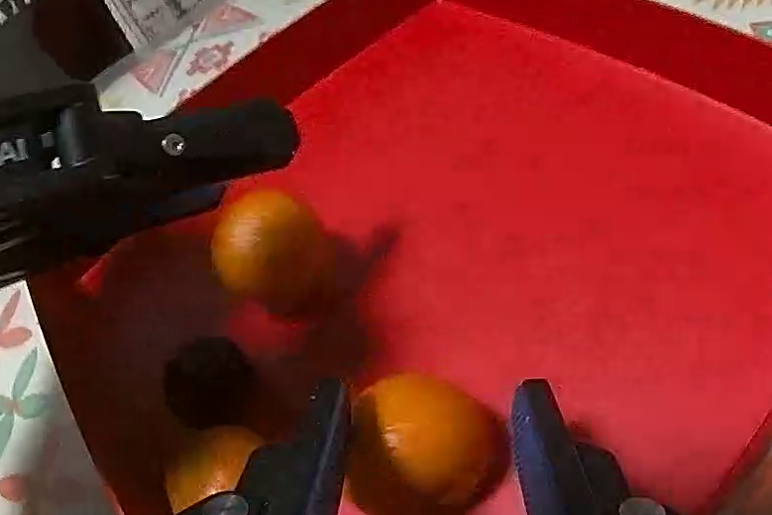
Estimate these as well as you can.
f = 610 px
<question>Suppose a haze effect is added that grows stronger toward the bottom of the picture; which of the orange near [271, 246] or the dark round fruit near [206, 380] looks hazier?</question>
<answer>the dark round fruit</answer>
<question>Hit the dark round fruit near [206, 380] sideways toward the farthest side edge of the frame. Which way is that, left or right?</question>
<answer>right</answer>
